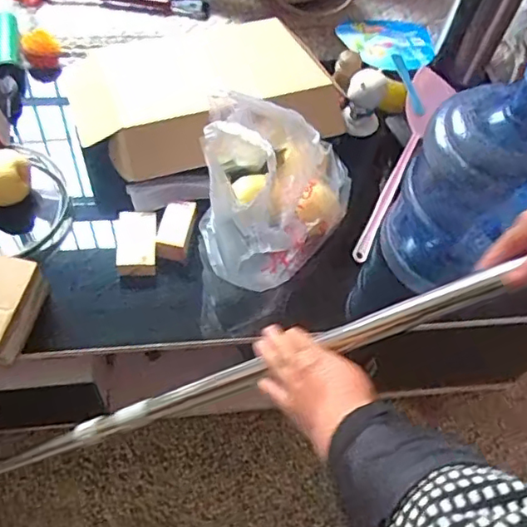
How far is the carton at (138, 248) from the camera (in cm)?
88.2
